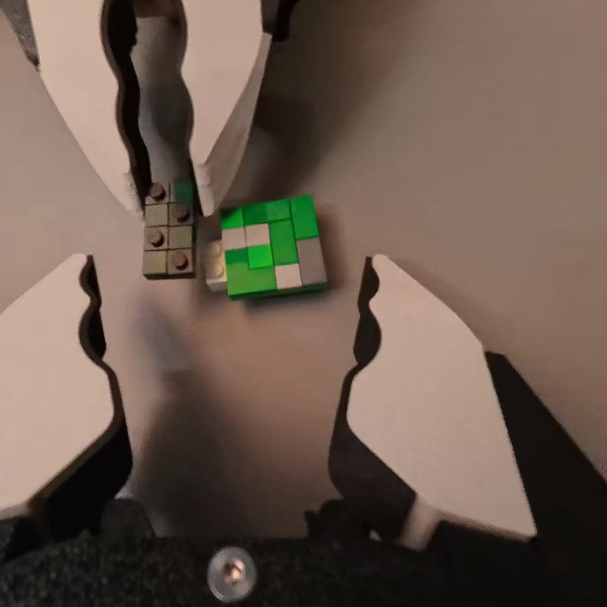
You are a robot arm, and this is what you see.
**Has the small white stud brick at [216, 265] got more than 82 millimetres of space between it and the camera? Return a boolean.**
True

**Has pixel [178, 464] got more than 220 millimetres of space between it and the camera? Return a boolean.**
False

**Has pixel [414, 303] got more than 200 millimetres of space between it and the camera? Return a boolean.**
False

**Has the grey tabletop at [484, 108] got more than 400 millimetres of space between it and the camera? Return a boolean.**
False

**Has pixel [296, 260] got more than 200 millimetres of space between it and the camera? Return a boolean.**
False

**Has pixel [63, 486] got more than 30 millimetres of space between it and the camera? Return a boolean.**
True

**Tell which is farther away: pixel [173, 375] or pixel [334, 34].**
Pixel [334, 34].

